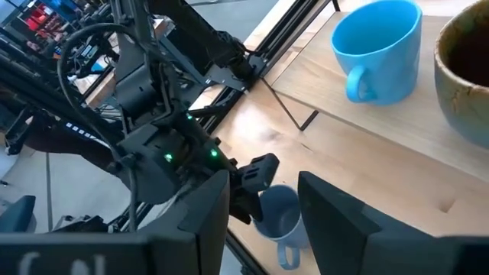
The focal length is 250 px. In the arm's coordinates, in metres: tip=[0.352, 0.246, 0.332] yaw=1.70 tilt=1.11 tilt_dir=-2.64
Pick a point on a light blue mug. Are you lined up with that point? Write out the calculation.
Light blue mug: pixel (376, 38)
Going straight down, the gripper lands at: (400, 271)
Gap right in the picture ≈ 0.077 m (measured in the arm's xy plane; from this camera angle, the point appears left of the landing spot)
Gap up in the picture ≈ 0.231 m
Picture right, in the arm's axes = (cos(yaw), sin(yaw)) = (cos(1.70), sin(1.70)) = (-0.129, 0.992)
Picture up, in the arm's axes = (-sin(yaw), cos(yaw)) = (-0.992, -0.129)
Move = gap right · picture right + gap up · picture up = 0.077 · (-0.129, 0.992) + 0.231 · (-0.992, -0.129) = (-0.239, 0.047) m
Target = tip + move = (0.352, 0.246) + (-0.239, 0.047) = (0.113, 0.293) m
Distance to move = √((-0.239)² + 0.047²) = 0.244 m
Lined up (within 0.02 m)? 0.244 ≥ 0.02, so no
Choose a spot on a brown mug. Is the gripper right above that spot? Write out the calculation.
Brown mug: pixel (461, 52)
Going straight down, the gripper lands at: (400, 271)
Gap right in the picture ≈ 0.123 m
Gap up in the picture ≈ 0.131 m
Picture right, in the arm's axes = (cos(yaw), sin(yaw)) = (cos(1.70), sin(1.70)) = (-0.129, 0.992)
Picture up, in the arm's axes = (-sin(yaw), cos(yaw)) = (-0.992, -0.129)
Move = gap right · picture right + gap up · picture up = 0.123 · (-0.129, 0.992) + 0.131 · (-0.992, -0.129) = (-0.146, 0.105) m
Target = tip + move = (0.352, 0.246) + (-0.146, 0.105) = (0.206, 0.351) m
Distance to move = √((-0.146)² + 0.105²) = 0.180 m
Lined up (within 0.02 m)? 0.180 ≥ 0.02, so no
